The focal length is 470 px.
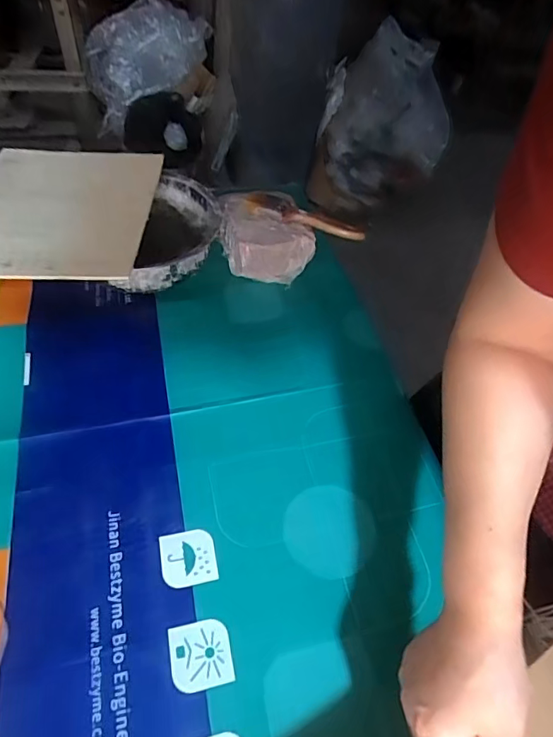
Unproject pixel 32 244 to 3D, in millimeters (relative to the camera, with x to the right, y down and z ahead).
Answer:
(-301, -153, 576)

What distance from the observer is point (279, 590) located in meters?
0.434

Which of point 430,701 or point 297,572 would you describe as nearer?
point 430,701

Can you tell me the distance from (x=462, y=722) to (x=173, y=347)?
46.3 centimetres

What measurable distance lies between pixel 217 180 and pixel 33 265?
1.746 meters

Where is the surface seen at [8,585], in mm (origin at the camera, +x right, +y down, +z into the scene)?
(-238, 192, 414)

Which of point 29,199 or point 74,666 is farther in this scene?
point 29,199

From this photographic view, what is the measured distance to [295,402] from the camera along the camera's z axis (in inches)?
22.07

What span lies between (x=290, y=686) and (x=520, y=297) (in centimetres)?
35.4

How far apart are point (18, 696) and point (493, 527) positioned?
38.3 centimetres

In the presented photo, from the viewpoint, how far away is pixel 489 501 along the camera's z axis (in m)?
0.310

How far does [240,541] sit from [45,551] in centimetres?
18.2

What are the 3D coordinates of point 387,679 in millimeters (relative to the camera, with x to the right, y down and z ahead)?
(92, 259, 389)

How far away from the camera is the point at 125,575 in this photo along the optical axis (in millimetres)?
431

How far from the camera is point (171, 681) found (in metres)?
0.385

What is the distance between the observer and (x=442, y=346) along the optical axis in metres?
1.459

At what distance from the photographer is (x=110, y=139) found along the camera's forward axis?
8.133 feet

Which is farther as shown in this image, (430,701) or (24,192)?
(24,192)

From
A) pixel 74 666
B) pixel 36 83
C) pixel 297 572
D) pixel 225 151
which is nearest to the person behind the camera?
pixel 74 666

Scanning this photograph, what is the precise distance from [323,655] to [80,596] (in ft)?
0.721

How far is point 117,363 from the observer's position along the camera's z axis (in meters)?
0.589

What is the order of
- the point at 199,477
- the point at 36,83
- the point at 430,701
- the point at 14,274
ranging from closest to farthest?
1. the point at 430,701
2. the point at 199,477
3. the point at 14,274
4. the point at 36,83

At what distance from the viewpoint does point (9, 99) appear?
2142 mm
